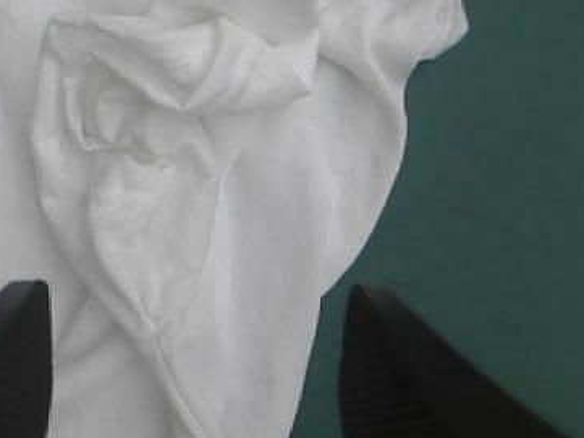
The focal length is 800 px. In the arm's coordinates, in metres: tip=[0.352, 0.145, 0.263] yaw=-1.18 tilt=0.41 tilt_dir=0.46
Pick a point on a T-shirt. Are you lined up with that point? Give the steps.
T-shirt: pixel (86, 37)
Going straight down, the gripper lands at: (201, 238)
Error right in the image ~ -0.041 m
Error up in the image ~ 0.070 m
Image right, in the arm's axes = (cos(yaw), sin(yaw)) = (cos(-1.18), sin(-1.18)) = (0.381, -0.925)
Image up, in the arm's axes = (-sin(yaw), cos(yaw)) = (0.925, 0.381)
Move = error right * image right + error up * image up = -0.041 * (0.381, -0.925) + 0.070 * (0.925, 0.381) = (0.049, 0.065) m
Target = tip + move = (0.352, 0.145) + (0.049, 0.065) = (0.401, 0.210) m
Length of the move = sqrt(0.049**2 + 0.065**2) = 0.081 m
Lined up (within 0.02 m)? 0.081 >= 0.02, so no
